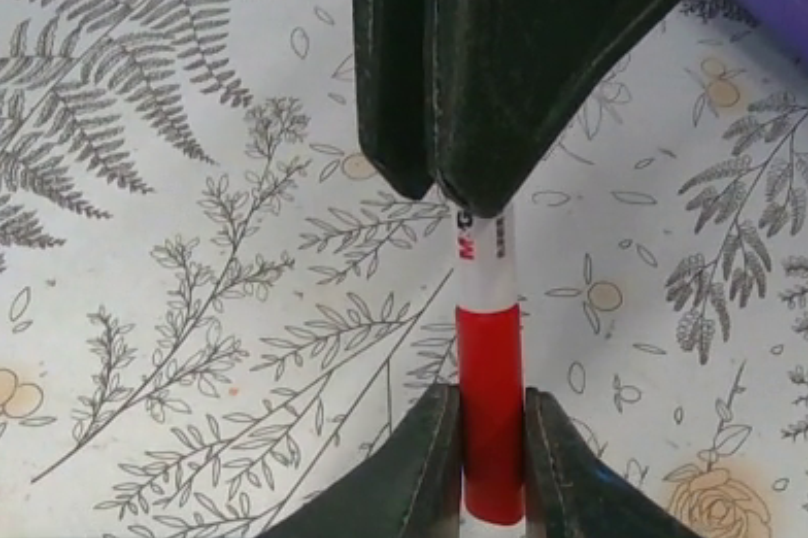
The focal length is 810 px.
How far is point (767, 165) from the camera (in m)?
0.248
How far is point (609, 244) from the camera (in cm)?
22.6
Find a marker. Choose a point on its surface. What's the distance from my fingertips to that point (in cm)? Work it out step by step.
Where the fingertips would meet: at (493, 406), depth ≈ 14.9 cm
Marker: at (487, 258), depth ≈ 12.7 cm
Ahead = object depth - fingertip depth = 12.7 - 14.9 = -2.2 cm
Right of the fingertips ≈ -0.1 cm
Down from the fingertips ≈ -2.6 cm
Straight-line distance = √(ahead² + right² + down²) = √((-2.2)² + (-0.1)² + (-2.6)²) = 3.4 cm
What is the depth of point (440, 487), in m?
0.102
